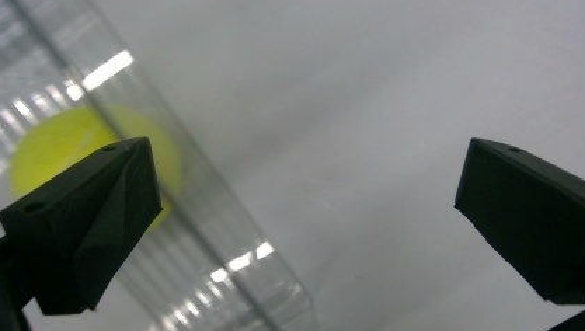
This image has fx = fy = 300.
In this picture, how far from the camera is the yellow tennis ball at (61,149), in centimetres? 13.1
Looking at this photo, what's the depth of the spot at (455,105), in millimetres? 184
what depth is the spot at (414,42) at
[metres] 0.177
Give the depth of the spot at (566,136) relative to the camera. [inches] 7.5
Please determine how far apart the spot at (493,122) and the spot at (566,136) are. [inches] 2.0
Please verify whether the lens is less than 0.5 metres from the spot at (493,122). Yes.
